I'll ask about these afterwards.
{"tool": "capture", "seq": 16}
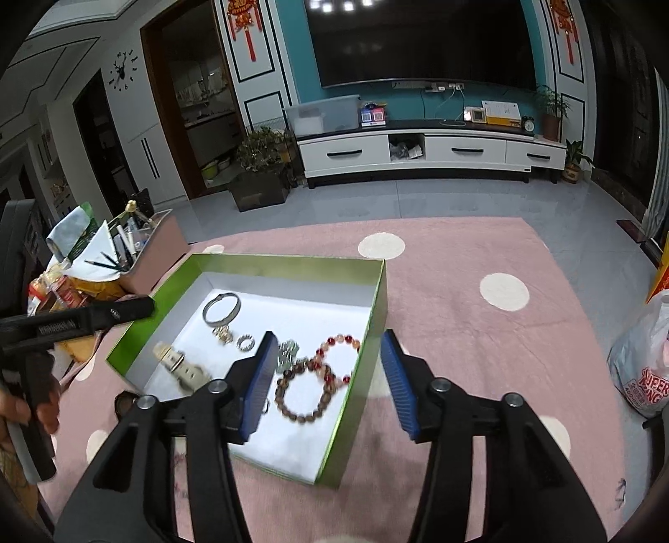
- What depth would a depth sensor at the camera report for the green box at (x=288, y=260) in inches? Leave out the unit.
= 11.2
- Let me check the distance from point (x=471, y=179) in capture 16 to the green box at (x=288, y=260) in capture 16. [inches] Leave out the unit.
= 69.0
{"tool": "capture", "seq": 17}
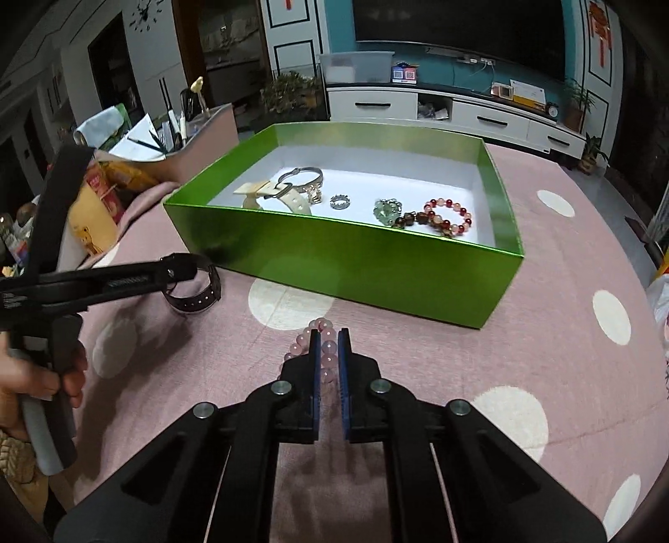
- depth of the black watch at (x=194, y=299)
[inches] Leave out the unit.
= 7.4
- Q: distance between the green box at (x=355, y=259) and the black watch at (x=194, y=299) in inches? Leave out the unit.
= 5.2
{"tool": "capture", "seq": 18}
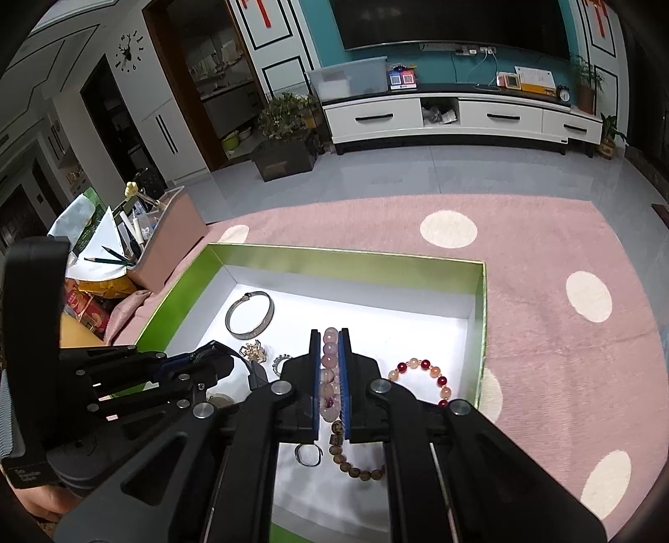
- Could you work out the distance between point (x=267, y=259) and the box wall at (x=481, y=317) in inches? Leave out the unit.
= 7.6
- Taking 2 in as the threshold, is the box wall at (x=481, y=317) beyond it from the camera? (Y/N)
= Y
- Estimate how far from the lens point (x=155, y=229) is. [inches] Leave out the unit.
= 13.5
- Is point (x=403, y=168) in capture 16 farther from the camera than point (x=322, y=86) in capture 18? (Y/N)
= Y
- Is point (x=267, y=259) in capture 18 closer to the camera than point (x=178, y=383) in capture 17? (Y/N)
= N
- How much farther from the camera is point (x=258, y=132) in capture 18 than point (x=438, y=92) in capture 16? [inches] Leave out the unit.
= 62.9
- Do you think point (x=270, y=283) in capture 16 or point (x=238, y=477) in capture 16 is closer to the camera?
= point (x=238, y=477) in capture 16
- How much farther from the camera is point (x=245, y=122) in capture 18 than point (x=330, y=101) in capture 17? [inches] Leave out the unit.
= 55.2
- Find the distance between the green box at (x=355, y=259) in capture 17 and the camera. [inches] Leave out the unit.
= 6.1
